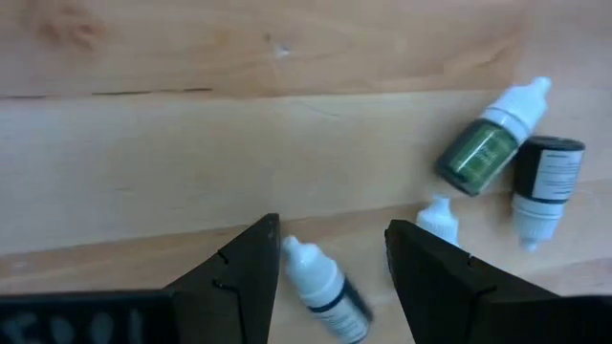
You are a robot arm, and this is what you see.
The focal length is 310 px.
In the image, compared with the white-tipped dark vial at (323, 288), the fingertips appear higher.
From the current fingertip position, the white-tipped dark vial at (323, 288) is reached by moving 0.5 centimetres left, 1.9 centimetres down and 0.8 centimetres back.
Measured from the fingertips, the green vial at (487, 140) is 6.0 centimetres away.
